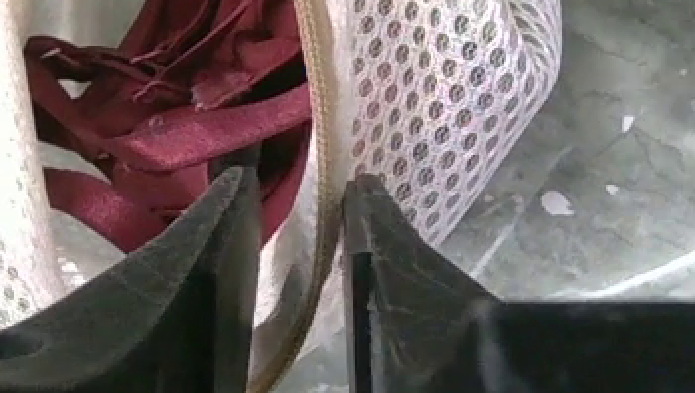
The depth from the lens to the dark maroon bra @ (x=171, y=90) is 8.8 in.
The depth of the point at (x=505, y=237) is 9.5 in.
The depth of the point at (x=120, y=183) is 8.2 in.
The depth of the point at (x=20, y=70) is 7.6 in.
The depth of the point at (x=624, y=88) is 8.7 in.
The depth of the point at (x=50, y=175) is 8.0 in.
